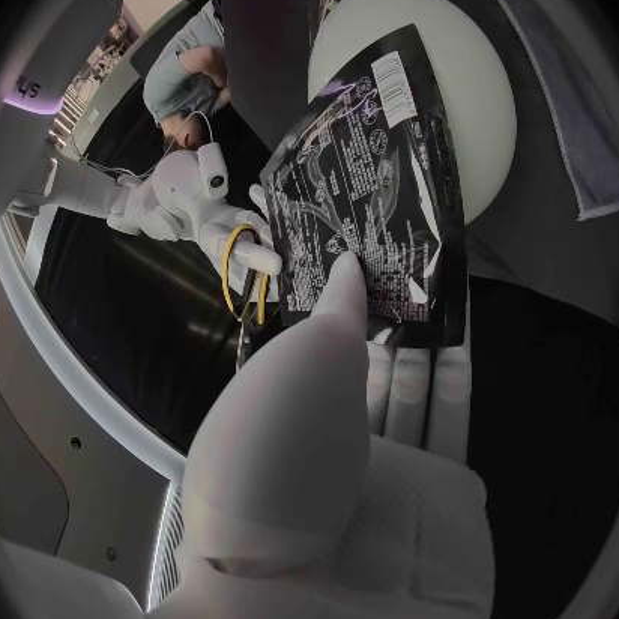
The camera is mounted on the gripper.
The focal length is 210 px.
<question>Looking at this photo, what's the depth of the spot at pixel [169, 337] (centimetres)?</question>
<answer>The depth is 109.6 centimetres.</answer>
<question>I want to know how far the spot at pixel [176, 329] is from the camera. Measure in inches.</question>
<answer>The camera is 43.3 inches from the spot at pixel [176, 329].</answer>
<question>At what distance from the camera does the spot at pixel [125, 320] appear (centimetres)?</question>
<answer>99.4 centimetres from the camera.</answer>
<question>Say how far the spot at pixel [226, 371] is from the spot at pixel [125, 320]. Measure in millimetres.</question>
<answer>roughly 746 millimetres</answer>
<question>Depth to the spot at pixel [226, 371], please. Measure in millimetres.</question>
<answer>About 1241 millimetres from the camera.</answer>
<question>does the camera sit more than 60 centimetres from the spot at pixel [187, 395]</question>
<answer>Yes.</answer>
